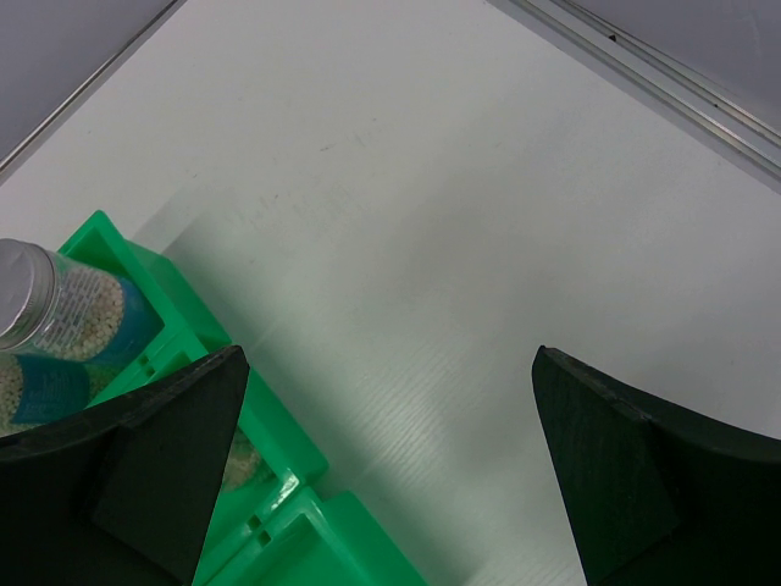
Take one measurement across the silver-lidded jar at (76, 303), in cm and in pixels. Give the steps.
True size ~ 5.8 cm
Opposite edges: (70, 360), (82, 263)
Apparent size = sqrt((82 - 70)**2 + (360 - 263)**2) = 98 px
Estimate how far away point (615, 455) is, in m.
0.091
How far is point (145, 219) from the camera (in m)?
0.421
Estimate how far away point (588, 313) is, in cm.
31.2
